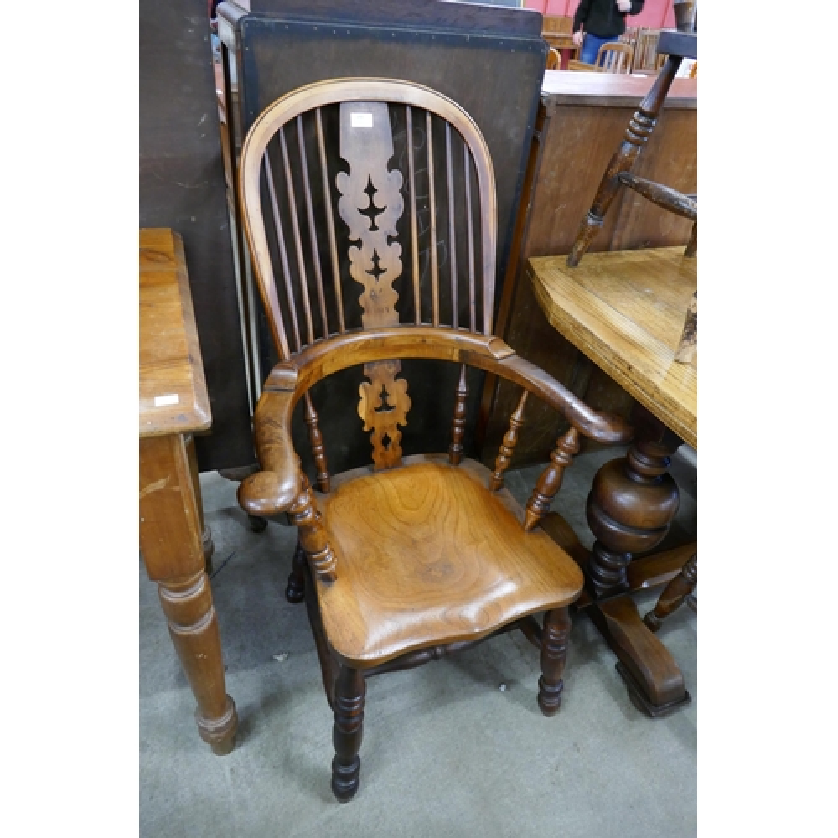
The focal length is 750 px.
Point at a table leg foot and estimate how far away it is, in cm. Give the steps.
Location: (641, 657)
Endpoints: (605, 602), (672, 708)
Apparent size = √((672 - 605)² + (708 - 602)²) = 125 px
Actual size ≈ 26.0 cm
Depth = focal length × actual size / apparent size = 750 × 26.0 / 125 = 156.0 cm
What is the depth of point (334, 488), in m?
1.392
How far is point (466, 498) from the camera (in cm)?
139.1
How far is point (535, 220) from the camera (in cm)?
153.2
